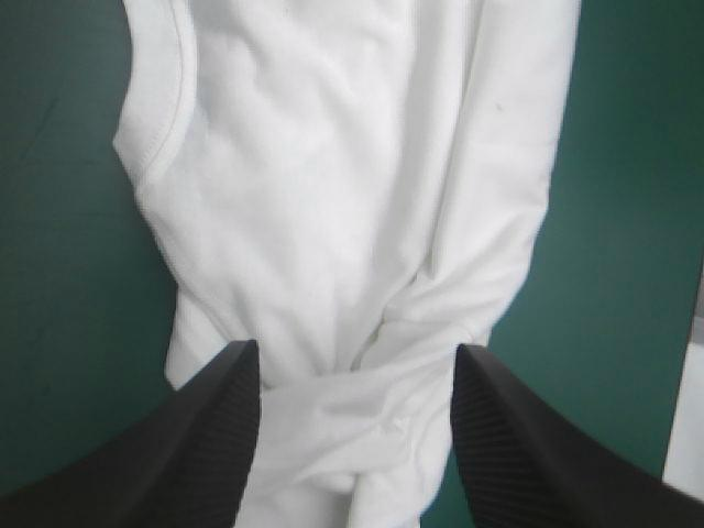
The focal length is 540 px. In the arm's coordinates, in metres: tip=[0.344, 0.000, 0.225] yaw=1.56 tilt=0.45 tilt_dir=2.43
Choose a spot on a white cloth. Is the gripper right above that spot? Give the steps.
White cloth: pixel (338, 160)
Where the gripper would land: (265, 300)
Offset right in the image ≈ 0.037 m
Offset up in the image ≈ 0.068 m
Image right, in the arm's axes = (cos(yaw), sin(yaw)) = (cos(1.56), sin(1.56)) = (0.011, 1.000)
Image up, in the arm's axes = (-sin(yaw), cos(yaw)) = (-1.000, 0.011)
Move = offset right · image right + offset up · image up = 0.037 · (0.011, 1.000) + 0.068 · (-1.000, 0.011) = (-0.068, 0.038) m
Target = tip + move = (0.344, 0.000) + (-0.068, 0.038) = (0.276, 0.038) m
Distance to move = √((-0.068)² + 0.038²) = 0.078 m
Lined up (within 0.02 m)? 0.078 ≥ 0.02, so no
